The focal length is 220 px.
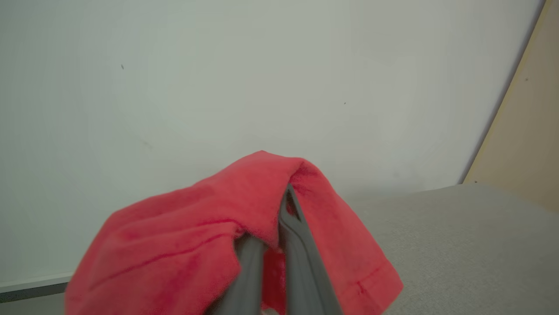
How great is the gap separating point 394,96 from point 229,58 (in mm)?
490

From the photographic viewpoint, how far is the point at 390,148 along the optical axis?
28.42 inches

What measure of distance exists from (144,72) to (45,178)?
33.0cm

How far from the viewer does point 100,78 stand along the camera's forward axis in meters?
0.411

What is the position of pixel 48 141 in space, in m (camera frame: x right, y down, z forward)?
(-0.482, -0.071, 0.425)

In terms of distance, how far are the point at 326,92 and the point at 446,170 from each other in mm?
704

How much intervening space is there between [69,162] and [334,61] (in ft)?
2.182

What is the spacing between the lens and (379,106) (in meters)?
0.637

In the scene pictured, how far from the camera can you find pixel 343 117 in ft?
2.019

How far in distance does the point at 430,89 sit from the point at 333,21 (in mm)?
402

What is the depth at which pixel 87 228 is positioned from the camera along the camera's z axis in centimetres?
53.0

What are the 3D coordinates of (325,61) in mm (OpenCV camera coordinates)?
(118, -285, 531)

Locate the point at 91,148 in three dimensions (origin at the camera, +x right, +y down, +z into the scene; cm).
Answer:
(-41.2, -5.8, 45.8)

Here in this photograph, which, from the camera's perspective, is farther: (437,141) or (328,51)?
(437,141)

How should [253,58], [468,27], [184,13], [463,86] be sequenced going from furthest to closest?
[463,86]
[468,27]
[253,58]
[184,13]

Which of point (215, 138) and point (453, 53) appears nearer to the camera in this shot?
point (215, 138)

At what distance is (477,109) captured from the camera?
30.28 inches

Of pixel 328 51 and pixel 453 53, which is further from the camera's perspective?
pixel 453 53

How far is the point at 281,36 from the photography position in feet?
1.563

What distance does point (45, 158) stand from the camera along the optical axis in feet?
1.431

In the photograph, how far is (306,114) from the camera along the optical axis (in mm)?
579

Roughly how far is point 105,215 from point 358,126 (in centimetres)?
73.6

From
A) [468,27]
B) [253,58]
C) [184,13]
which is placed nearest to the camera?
[184,13]
